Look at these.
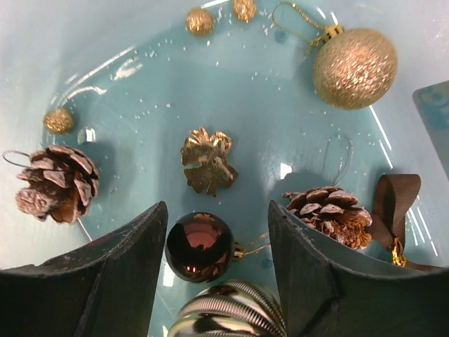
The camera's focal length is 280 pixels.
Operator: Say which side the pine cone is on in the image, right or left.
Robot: left
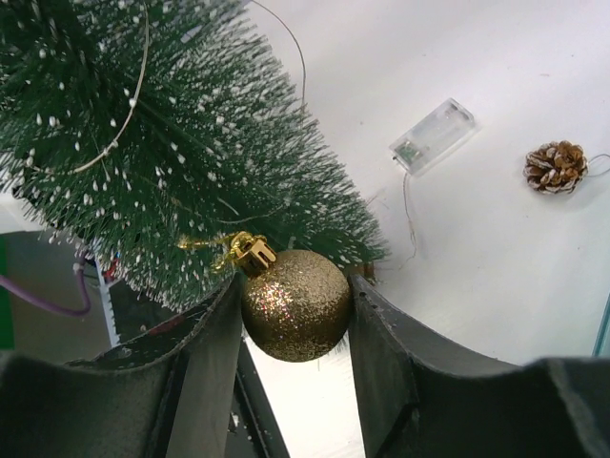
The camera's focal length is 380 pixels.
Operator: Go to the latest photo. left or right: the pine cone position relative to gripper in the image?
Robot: right
